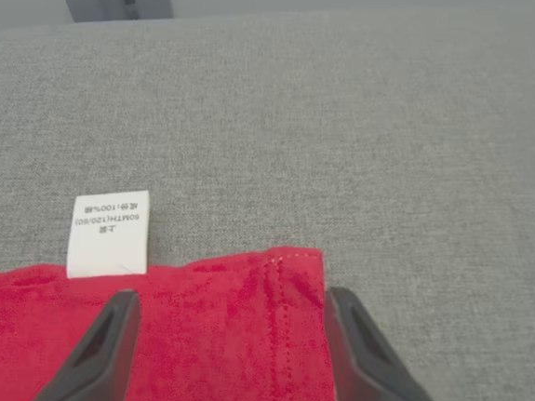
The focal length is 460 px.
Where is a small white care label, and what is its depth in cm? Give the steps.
Pixel: (108, 233)
Opposite edges: (70, 233), (148, 233)
Apparent span = 148 - 70 = 78 px
Real span: about 2.5 cm
Distance = focal length * real span / apparent span = 460 * 2.5 / 78 = 14.7 cm
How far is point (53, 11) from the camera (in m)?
0.53
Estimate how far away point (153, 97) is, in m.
0.21
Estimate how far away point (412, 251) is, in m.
0.15
